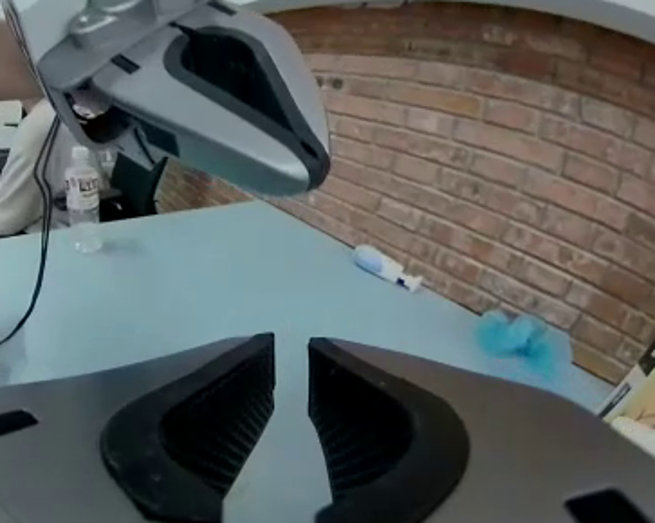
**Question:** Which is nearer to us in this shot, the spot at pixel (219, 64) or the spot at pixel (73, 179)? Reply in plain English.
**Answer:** The spot at pixel (219, 64), it seems.

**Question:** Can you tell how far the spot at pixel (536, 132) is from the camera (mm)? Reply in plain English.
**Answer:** The depth is 438 millimeters.

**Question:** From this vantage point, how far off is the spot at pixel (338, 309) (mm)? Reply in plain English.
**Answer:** The camera is 521 millimeters from the spot at pixel (338, 309).

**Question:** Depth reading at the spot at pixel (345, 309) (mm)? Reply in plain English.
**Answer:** I'd estimate 523 millimeters.

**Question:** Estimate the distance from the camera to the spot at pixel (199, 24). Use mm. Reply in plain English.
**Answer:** 88 millimeters, roughly.

